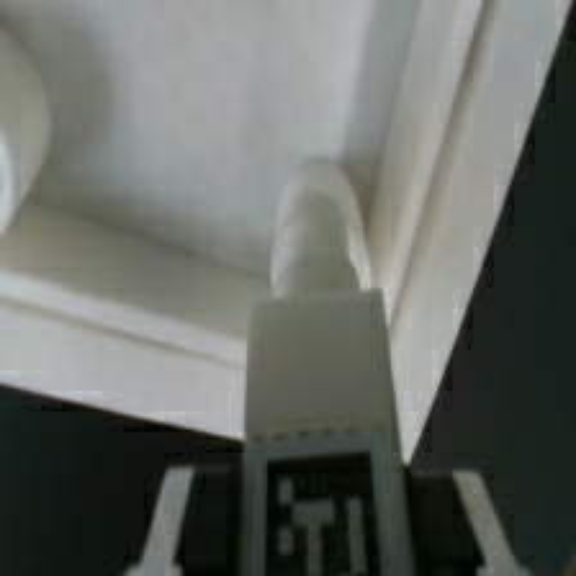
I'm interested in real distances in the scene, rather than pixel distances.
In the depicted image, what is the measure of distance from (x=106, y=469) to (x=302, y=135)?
0.439 feet

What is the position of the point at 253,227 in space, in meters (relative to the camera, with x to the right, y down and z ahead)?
(-0.015, -0.012, 0.159)

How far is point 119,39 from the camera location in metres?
0.135

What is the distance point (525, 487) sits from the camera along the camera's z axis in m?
0.226

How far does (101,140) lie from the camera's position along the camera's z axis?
14.5 cm

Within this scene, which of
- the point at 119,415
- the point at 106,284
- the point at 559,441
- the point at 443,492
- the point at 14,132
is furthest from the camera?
the point at 559,441

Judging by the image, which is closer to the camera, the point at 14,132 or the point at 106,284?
the point at 14,132

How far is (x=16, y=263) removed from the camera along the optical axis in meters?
0.139

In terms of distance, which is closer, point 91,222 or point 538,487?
point 91,222

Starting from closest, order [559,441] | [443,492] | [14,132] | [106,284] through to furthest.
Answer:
[443,492]
[14,132]
[106,284]
[559,441]

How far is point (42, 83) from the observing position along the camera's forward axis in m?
0.137

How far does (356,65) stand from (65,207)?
11.1 centimetres

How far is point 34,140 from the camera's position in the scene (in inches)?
5.27

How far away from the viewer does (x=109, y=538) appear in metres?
0.214

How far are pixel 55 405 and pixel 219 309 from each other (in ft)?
0.290

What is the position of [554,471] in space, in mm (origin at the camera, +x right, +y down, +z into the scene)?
(144, 58, 223)

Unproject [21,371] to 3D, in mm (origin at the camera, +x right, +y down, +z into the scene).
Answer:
(-95, 17, 143)

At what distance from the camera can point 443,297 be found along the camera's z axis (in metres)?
0.146

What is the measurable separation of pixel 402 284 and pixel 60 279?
0.389ft

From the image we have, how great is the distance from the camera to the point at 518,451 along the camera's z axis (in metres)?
0.216

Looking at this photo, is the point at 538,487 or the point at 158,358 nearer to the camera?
the point at 158,358

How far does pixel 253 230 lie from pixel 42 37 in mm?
79
